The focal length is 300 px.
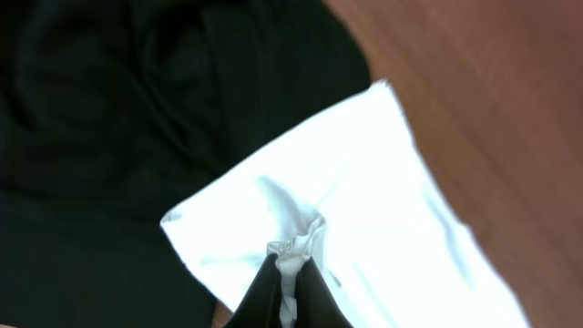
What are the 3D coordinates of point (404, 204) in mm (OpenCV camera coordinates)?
(87, 31, 233)

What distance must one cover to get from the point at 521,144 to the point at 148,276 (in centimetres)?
33.9

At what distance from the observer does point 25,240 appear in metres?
0.152

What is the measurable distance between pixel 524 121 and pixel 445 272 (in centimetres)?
17.5

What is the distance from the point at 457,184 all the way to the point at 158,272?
24.2cm

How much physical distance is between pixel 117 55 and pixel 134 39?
12mm

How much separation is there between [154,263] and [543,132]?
37.1 centimetres

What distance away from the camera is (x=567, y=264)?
0.959 ft

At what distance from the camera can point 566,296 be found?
0.288m

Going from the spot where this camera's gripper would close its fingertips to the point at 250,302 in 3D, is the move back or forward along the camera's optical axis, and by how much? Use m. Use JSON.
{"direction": "back", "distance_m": 0.031}

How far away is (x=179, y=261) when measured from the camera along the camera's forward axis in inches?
6.85

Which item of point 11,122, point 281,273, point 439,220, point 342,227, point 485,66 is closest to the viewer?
point 281,273

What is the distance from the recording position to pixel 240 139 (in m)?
0.184

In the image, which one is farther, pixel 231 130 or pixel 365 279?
pixel 365 279

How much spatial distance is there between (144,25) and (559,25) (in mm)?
416

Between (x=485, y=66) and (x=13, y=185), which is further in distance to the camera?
(x=485, y=66)

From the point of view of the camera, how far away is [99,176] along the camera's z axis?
157mm

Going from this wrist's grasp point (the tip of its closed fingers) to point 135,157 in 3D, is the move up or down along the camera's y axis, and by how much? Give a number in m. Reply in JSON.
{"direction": "up", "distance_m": 0.038}

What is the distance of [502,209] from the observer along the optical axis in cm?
27.1

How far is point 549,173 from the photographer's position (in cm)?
29.6

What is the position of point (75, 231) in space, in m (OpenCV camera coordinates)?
(-0.118, 0.036, 0.158)

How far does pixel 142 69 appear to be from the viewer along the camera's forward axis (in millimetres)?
162

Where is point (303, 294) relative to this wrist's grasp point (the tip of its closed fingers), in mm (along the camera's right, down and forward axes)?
(3, -4, -27)

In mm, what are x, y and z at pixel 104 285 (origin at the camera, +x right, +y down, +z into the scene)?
(-105, 67, 163)

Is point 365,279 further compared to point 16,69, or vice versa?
point 365,279

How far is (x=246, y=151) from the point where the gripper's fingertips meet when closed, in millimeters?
104

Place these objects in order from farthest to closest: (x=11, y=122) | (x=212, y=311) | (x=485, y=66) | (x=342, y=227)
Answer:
(x=485, y=66) → (x=342, y=227) → (x=212, y=311) → (x=11, y=122)
